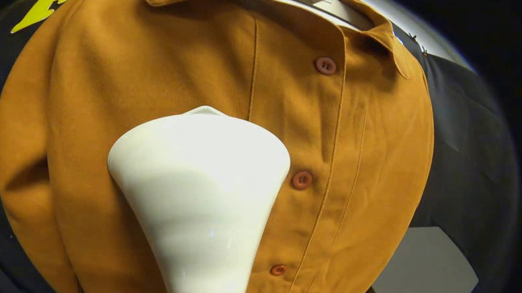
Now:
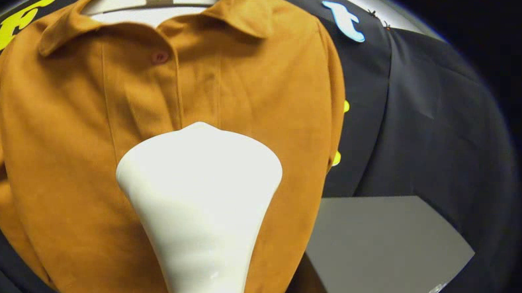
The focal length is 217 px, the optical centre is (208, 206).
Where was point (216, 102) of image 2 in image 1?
[360, 134]
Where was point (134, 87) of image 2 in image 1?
[293, 93]
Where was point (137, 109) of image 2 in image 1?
[290, 121]
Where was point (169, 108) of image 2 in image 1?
[323, 131]
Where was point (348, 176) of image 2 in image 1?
hidden
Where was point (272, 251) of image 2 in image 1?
[348, 288]
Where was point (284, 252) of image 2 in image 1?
[357, 289]
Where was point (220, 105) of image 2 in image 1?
[363, 139]
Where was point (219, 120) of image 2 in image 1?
[360, 156]
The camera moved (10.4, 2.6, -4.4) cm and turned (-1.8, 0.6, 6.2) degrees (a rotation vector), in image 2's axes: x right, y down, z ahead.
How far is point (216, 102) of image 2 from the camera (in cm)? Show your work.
In image 1: (360, 134)
Lens distortion: too large to triangulate
Depth ≈ 17.2 cm
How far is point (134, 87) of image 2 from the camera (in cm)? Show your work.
In image 1: (293, 93)
Lens distortion: too large to triangulate
Depth ≈ 14.8 cm
